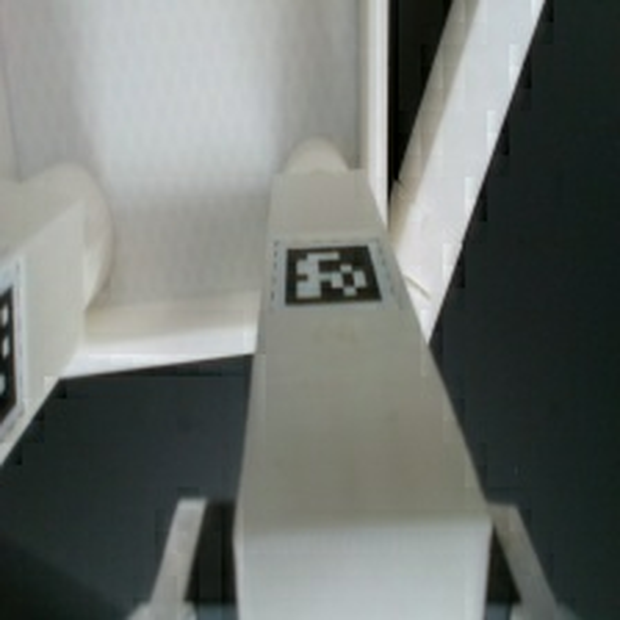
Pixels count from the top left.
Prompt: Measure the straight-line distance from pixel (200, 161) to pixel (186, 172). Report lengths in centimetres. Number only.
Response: 0.6

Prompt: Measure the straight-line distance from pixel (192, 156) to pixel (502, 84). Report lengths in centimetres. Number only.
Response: 11.7

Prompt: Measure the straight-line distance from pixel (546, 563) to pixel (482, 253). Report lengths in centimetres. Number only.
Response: 10.1

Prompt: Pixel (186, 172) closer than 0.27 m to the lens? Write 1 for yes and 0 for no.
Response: 1

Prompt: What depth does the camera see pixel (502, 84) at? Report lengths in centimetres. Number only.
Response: 14.9

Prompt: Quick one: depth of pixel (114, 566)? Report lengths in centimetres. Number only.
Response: 21.5

